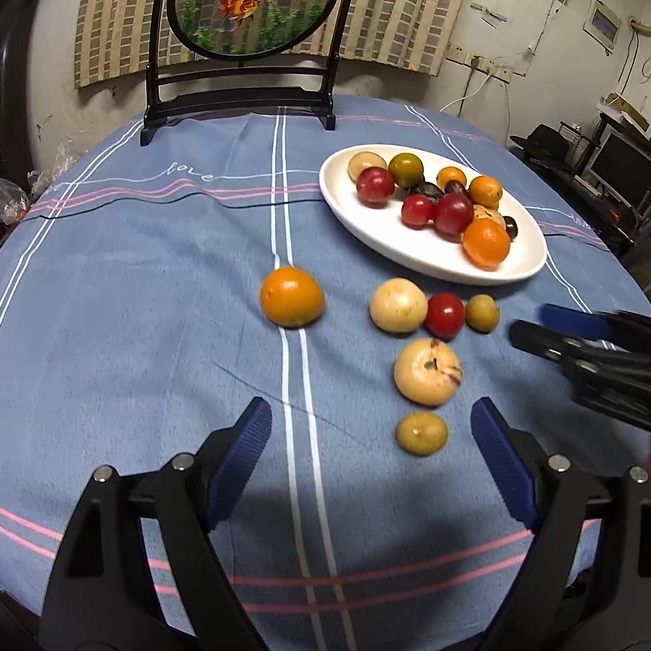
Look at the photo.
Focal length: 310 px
Split the photo with one vertical cut so the red tomato at (x=446, y=310) and the orange fruit at (x=290, y=297) land in different parts: is the orange fruit at (x=290, y=297) in the right or left part?
[A] right
[B] left

[B] left

To slide the orange fruit at (x=290, y=297) toward the red tomato at (x=446, y=310), which way do I push it, right or left, from the camera's view?
[A] left
[B] right

[B] right

